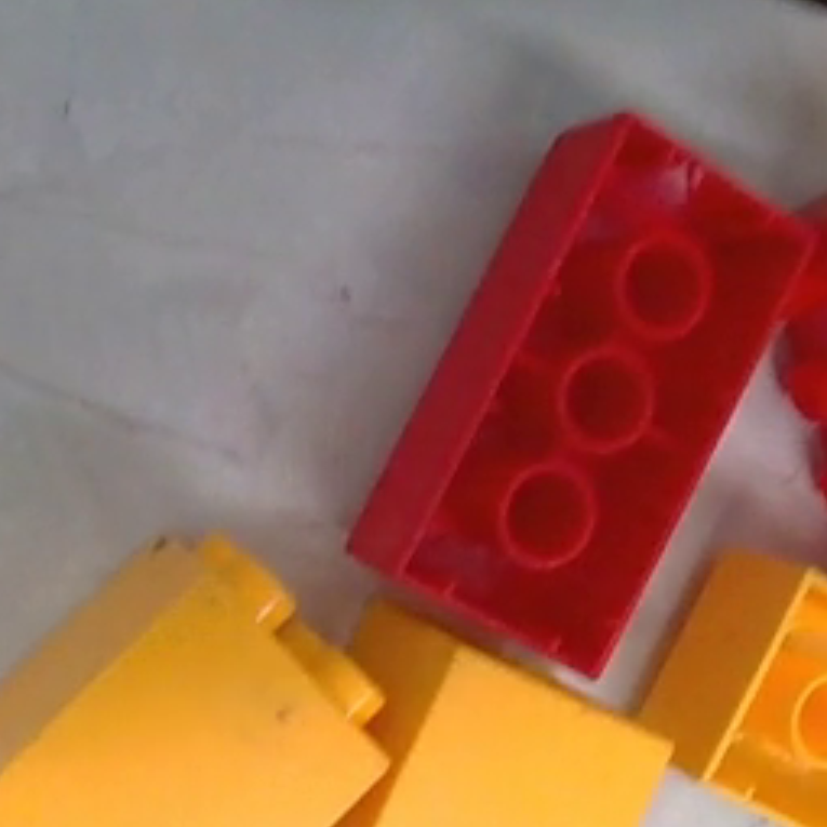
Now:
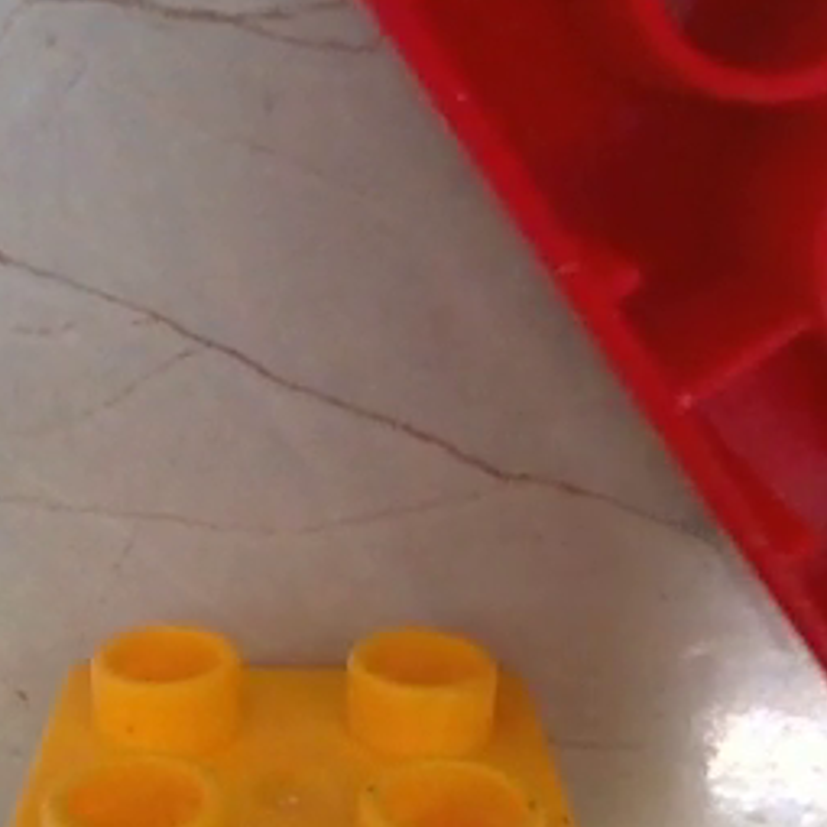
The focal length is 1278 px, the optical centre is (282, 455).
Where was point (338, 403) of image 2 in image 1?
[47, 390]
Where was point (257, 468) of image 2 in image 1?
[4, 426]
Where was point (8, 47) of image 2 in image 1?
out of view
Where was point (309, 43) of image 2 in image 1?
[32, 209]
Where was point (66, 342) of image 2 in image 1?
out of view
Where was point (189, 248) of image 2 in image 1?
out of view
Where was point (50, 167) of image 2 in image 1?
out of view
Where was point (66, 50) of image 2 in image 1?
out of view
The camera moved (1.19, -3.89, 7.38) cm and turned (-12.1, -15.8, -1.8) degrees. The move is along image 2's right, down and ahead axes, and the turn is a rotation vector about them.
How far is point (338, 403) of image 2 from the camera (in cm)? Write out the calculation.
Match in image 1: (47, 390)
Lens distortion: small
Corrected for the turn = (47, 390) rotated by (12.1, 15.8, 1.8) degrees = (408, 111)
Parallax in y = 111 - 403 = -292 px
Pixels from centre = 111 - 455 = -344 px
Depth = (focal length * move down - pixels from centre * move ahead) / parallax = (1278 * (-3.89) - (-344) * 7.38) / (-292) = (-4971.42 - (-2538.72)) / (-292) = -2432.7 / (-292) = 8.3 cm
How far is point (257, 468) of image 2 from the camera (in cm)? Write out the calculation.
Match in image 1: (4, 426)
Lens distortion: small
Corrected for the turn = (4, 426) rotated by (12.1, 15.8, 1.8) degrees = (365, 149)
Parallax in y = 149 - 468 = -319 px
Pixels from centre = 149 - 455 = -306 px
Depth = (focal length * move down - pixels from centre * move ahead) / parallax = (1278 * (-3.89) - (-306) * 7.38) / (-319) = (-4971.42 - (-2258.28)) / (-319) = -2713.14 / (-319) = 8.5 cm
